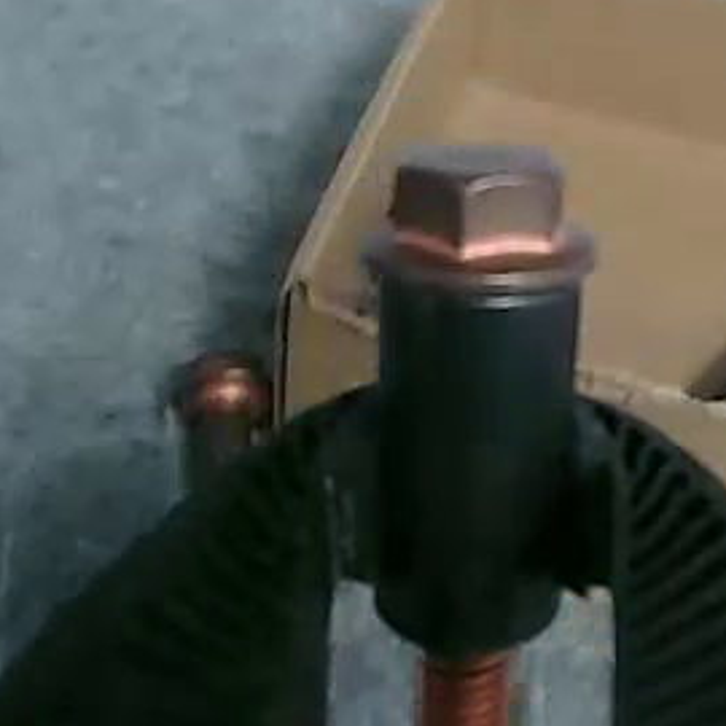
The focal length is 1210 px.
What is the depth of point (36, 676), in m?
0.081
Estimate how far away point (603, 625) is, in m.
0.234
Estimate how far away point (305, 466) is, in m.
0.108
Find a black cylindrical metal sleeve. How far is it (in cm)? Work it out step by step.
Pixel: (474, 364)
Opposite edges: (379, 462), (570, 467)
Apparent size = √((570 - 379)² + (467 - 462)²) = 191 px
Physical size ≈ 1.8 cm
Depth = focal length · physical size / apparent size = 1210 · 1.8 / 191 = 11.4 cm
